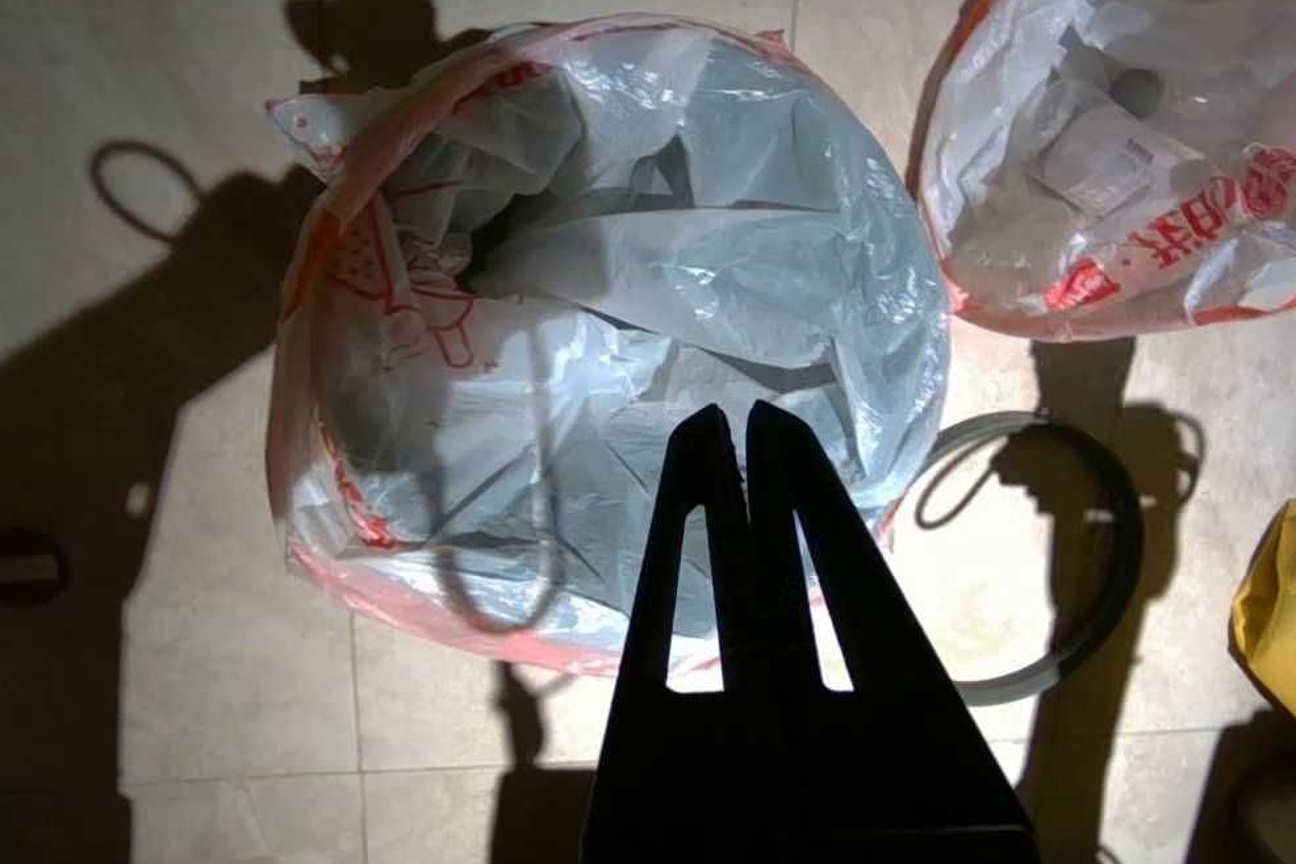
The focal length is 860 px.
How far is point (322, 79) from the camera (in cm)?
56.1
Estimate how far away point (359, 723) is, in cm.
67.6
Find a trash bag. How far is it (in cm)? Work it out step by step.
Pixel: (613, 238)
Endpoints: (278, 343), (946, 345)
Apparent span = √((946 - 278)² + (345 - 343)²) = 668 px
Actual span ≈ 26.2 cm
Distance = focal length × actual span / apparent span = 860 × 26.2 / 668 = 33.7 cm
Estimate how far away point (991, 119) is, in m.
0.577
